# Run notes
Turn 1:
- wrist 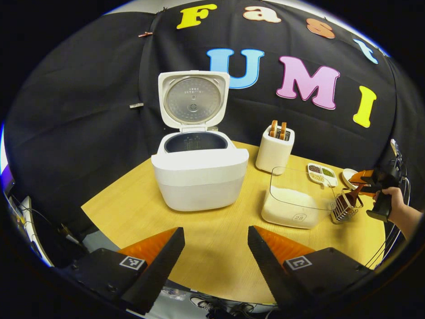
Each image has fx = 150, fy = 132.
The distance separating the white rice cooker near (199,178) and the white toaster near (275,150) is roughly 13.0in.
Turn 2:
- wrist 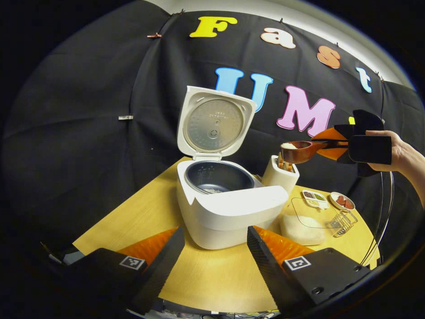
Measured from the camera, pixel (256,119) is 28.4in away.
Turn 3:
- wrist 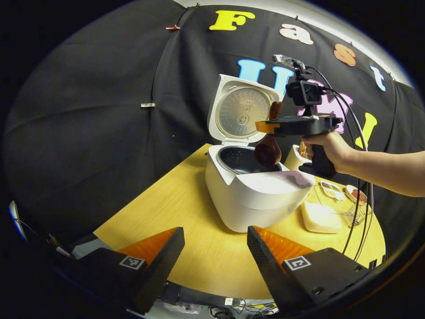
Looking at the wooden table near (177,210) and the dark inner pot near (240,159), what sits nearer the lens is the wooden table.
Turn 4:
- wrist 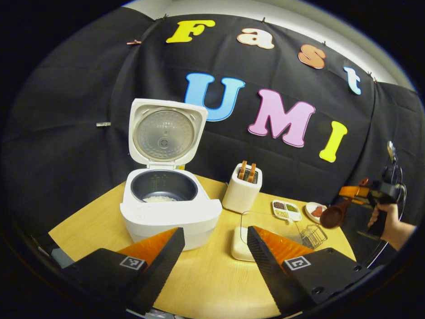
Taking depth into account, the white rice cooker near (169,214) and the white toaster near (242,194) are 12.9in apart.
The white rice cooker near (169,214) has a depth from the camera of 9.8in.
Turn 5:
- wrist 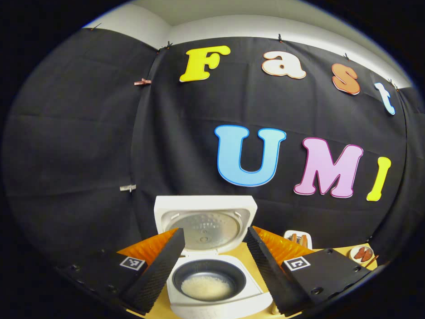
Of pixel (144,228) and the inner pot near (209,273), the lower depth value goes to the inner pot near (209,273).
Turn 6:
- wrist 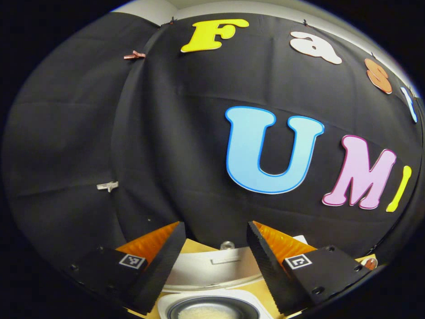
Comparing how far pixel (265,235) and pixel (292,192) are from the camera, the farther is pixel (292,192).
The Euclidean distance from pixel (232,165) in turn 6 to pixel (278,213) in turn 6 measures 9.5in.
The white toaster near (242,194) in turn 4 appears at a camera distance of 20.2in.
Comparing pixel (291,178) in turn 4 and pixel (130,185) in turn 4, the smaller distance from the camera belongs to pixel (130,185) in turn 4.
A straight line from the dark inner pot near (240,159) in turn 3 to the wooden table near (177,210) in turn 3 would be 12.0in long.
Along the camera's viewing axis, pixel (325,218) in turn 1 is 13.1in out.
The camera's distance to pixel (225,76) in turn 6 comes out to 16.6in.
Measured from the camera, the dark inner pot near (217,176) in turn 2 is 20.5in away.
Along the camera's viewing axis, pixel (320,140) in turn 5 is 19.6in out.
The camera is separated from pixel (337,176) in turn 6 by 13.2in.
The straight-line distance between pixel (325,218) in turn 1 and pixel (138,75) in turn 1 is 52.3in.
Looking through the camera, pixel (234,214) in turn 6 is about 18.2in away.
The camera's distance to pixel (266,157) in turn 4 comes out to 28.5in.
